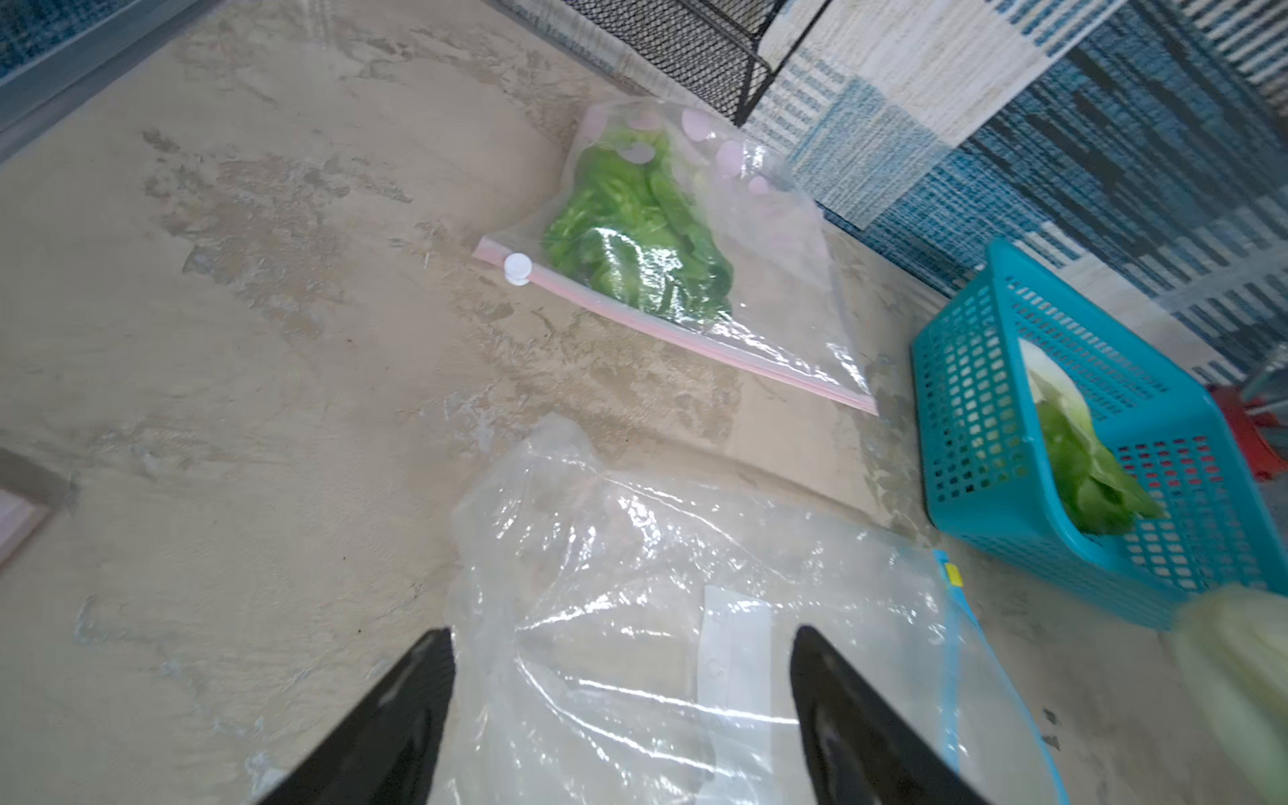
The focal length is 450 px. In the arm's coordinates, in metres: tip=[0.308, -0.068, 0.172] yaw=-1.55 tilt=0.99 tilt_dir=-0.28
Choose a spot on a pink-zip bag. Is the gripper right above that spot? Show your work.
Pink-zip bag: pixel (677, 236)
Where the gripper would land: (491, 636)
Offset right in the picture ≈ 0.068 m
Offset up in the picture ≈ 0.197 m
Picture right, in the arm's axes = (cos(yaw), sin(yaw)) = (cos(-1.55), sin(-1.55)) = (0.021, -1.000)
Picture up, in the arm's axes = (-sin(yaw), cos(yaw)) = (1.000, 0.021)
Move = offset right × picture right + offset up × picture up = 0.068 × (0.021, -1.000) + 0.197 × (1.000, 0.021) = (0.198, -0.064) m
Goal = tip + move = (0.308, -0.068) + (0.198, -0.064) = (0.506, -0.132) m
Distance to move = √(0.198² + (-0.064)²) = 0.208 m
Lined up (within 0.02 m)? 0.208 ≥ 0.02, so no
